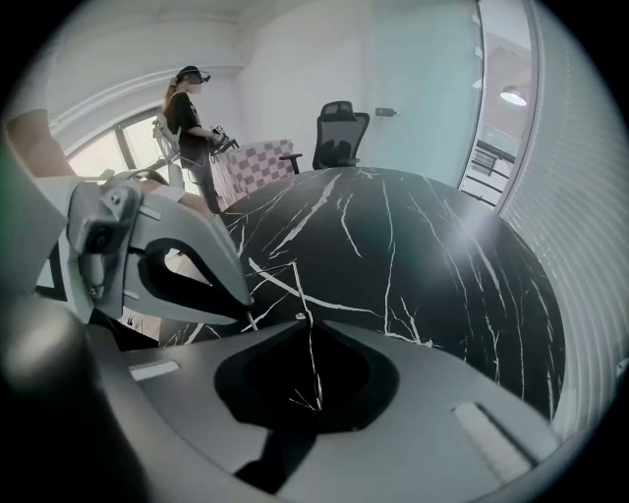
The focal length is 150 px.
Tell me how far into the scene the spot at pixel (265, 218) sits, measured from the camera. Round it. Write numbers in words.
twenty-nine centimetres

Is the spot at pixel (200, 211) more remote from the camera than the spot at pixel (314, 161)? Write 1 for yes and 0 for no.
0

So how far away from us is the spot at pixel (320, 124) in this picture? Round it. Write numbers in words.
one hundred twenty-three centimetres

How far is the spot at pixel (314, 161) from the spot at pixel (223, 250)? Round it. Write numbers in words.
one hundred sixty-five centimetres

